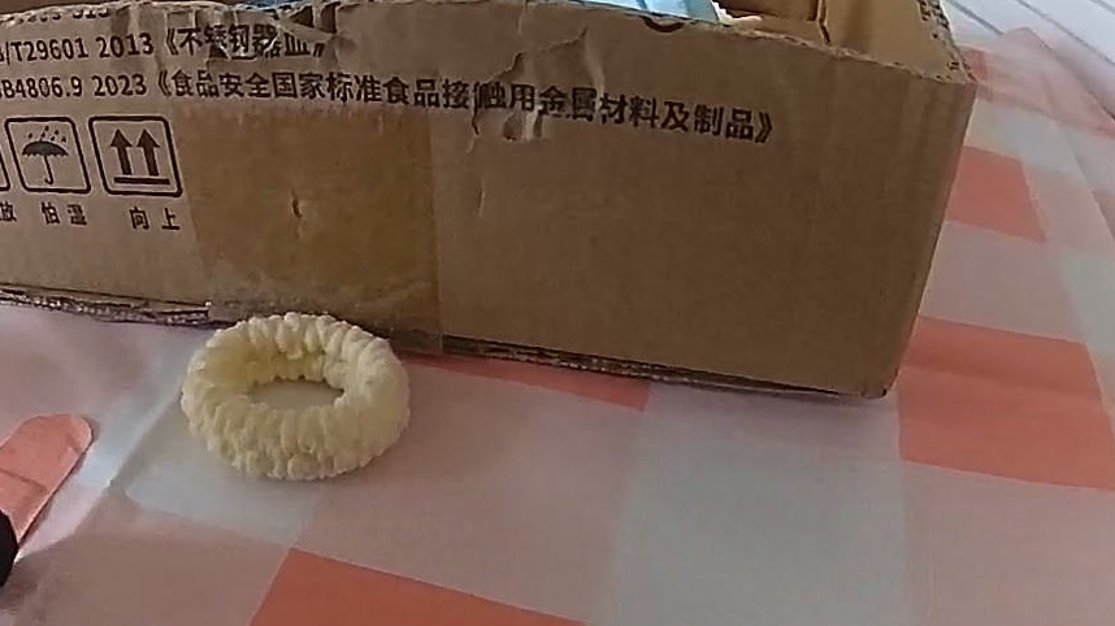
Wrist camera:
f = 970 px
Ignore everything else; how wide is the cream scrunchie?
0.047 m
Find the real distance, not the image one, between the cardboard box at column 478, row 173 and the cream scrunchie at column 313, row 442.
0.061 m
